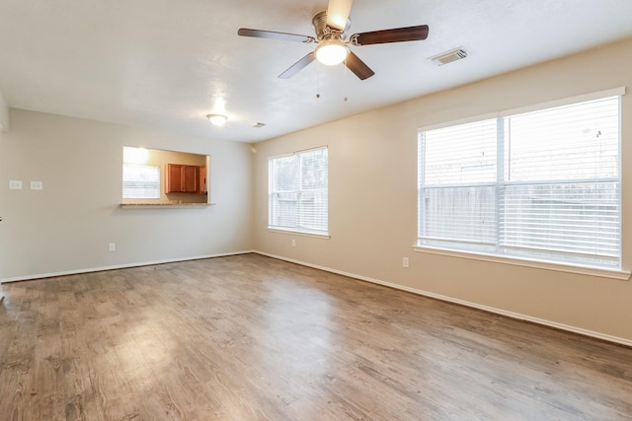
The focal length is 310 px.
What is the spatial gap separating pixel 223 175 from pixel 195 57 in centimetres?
375

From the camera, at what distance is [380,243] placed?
4211 mm

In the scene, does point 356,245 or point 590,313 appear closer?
point 590,313

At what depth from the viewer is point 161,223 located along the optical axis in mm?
5594

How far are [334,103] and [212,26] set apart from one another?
2.00 m

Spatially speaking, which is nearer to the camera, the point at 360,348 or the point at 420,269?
the point at 360,348

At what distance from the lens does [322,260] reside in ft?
16.9

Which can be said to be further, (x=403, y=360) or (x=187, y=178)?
(x=187, y=178)

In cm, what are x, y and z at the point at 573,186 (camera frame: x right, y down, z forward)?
(229, -21, 272)

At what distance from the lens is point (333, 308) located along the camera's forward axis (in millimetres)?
3311

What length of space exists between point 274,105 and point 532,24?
9.33ft

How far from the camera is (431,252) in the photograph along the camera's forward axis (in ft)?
12.0

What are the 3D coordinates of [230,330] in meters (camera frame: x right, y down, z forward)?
(-0.76, 1.08, 2.72)

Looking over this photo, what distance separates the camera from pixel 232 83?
10.9ft

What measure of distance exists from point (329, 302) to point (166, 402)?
6.67ft

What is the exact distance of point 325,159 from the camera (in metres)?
5.12

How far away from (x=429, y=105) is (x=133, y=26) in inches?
121

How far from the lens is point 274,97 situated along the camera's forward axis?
3.75m

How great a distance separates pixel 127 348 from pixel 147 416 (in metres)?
0.95

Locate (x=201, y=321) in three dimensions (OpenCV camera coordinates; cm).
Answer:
(-109, 107, 292)

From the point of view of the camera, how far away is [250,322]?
290cm

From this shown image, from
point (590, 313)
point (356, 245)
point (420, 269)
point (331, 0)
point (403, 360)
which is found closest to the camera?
point (331, 0)

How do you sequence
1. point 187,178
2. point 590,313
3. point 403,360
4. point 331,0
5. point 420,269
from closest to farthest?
point 331,0, point 403,360, point 590,313, point 420,269, point 187,178
